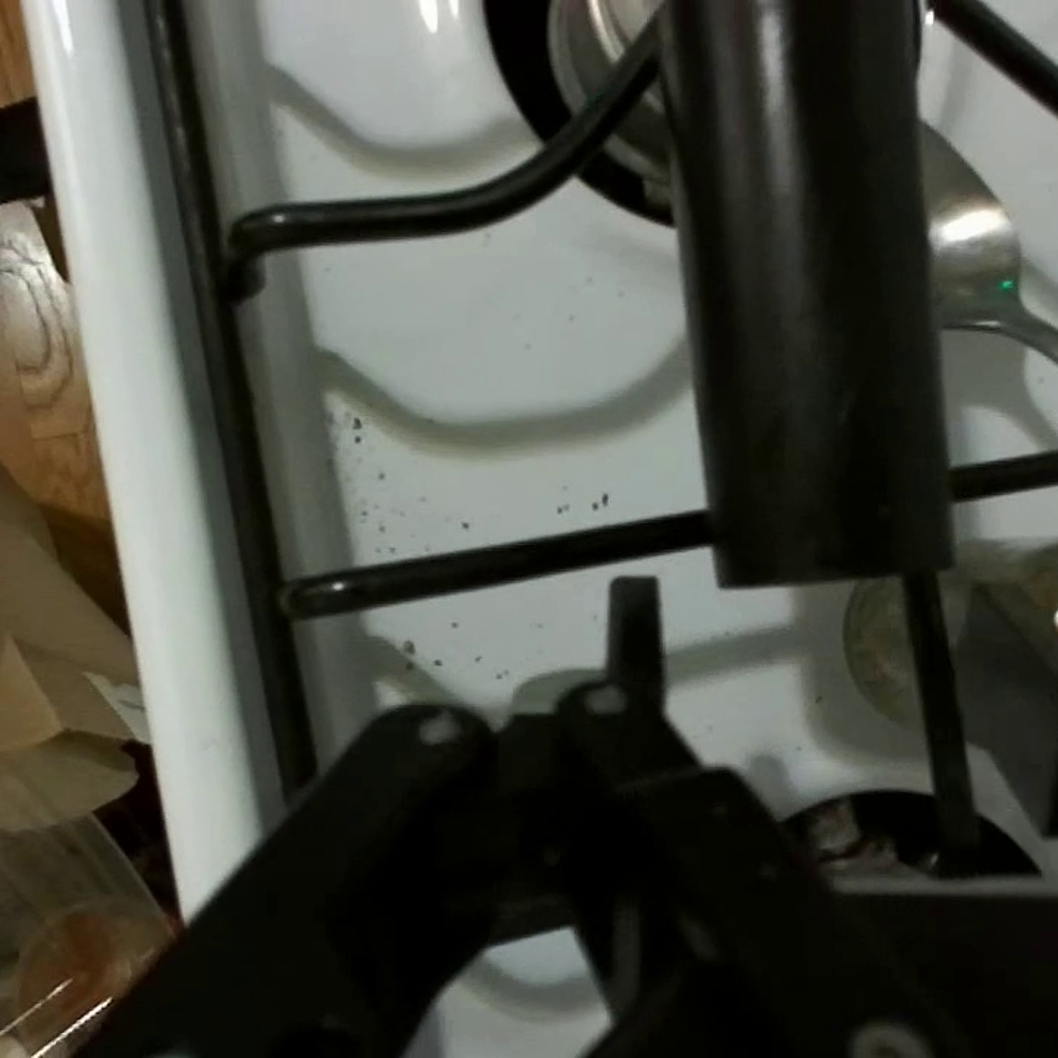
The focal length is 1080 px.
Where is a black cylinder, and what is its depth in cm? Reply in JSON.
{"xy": [786, 71], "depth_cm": 14.7}
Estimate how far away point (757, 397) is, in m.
0.152
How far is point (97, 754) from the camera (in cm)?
35.0
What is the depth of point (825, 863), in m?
0.250
